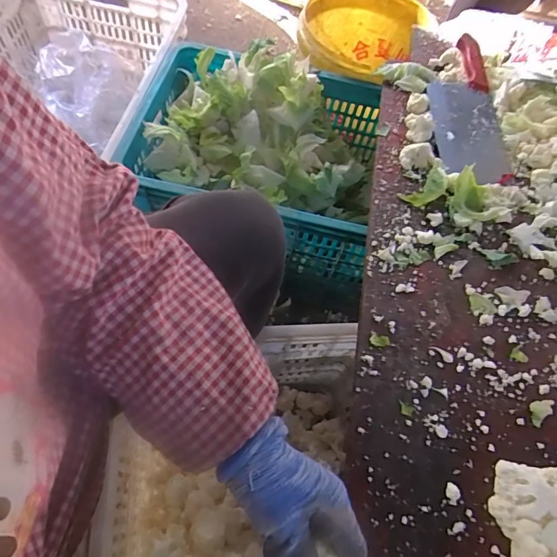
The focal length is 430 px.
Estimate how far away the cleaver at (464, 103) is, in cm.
63.3
